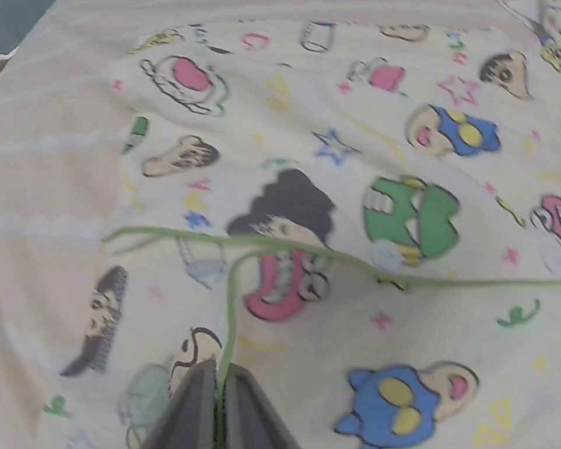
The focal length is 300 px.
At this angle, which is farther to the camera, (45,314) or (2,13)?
(2,13)

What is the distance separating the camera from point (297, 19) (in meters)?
0.235

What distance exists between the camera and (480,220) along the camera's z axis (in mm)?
141

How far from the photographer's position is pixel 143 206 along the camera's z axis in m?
0.144

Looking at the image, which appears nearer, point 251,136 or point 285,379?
point 285,379

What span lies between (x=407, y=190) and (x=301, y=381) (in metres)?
0.101

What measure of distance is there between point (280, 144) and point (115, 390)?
148 mm

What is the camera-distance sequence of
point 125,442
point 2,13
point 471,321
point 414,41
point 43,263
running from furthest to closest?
point 2,13, point 414,41, point 43,263, point 471,321, point 125,442

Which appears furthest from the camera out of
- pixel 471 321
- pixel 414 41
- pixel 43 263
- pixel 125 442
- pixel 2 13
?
pixel 2 13

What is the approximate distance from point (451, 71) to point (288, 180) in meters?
0.151

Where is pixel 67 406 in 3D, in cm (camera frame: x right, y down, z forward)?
(-9.0, 8.4, 10.2)

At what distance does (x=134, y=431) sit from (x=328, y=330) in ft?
0.298

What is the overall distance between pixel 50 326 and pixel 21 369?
1.23 inches

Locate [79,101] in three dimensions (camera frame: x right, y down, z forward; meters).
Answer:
(-0.171, -0.108, 0.211)

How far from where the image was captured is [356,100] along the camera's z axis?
0.174m

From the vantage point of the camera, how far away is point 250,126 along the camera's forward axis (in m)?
0.175

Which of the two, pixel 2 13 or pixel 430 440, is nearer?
pixel 430 440

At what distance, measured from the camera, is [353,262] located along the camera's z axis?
133mm

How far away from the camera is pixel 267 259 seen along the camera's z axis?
0.134 metres

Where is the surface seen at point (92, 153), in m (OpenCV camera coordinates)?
(-0.130, -0.050, 0.181)

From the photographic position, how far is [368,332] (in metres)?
0.121

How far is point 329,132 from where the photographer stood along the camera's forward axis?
16.6cm

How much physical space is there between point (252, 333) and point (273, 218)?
0.050 meters
